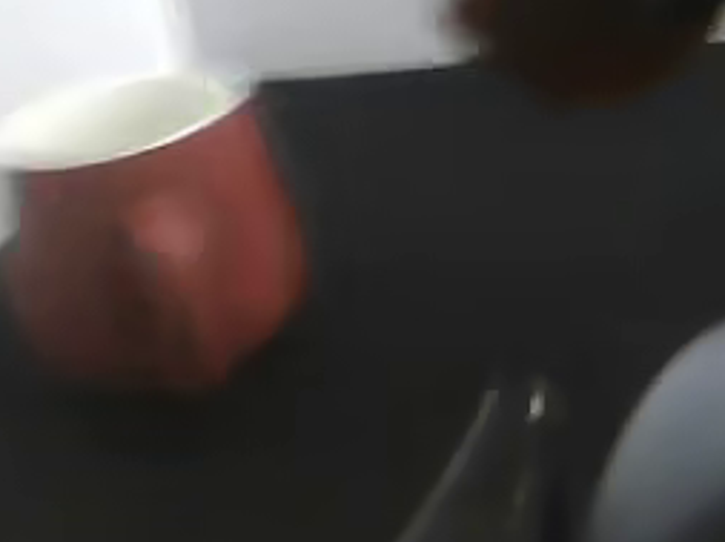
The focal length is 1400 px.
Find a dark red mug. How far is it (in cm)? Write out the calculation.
Location: (153, 262)
Opposite edges: (2, 255), (294, 217)
Size in the image = √((294 − 2)² + (255 − 217)²) = 294 px
Physical size ≈ 8.9 cm
Distance = focal length × physical size ÷ size in the image = 1400 × 8.9 ÷ 294 = 42.4 cm
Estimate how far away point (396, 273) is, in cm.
48.9
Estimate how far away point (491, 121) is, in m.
0.615
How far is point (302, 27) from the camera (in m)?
0.695
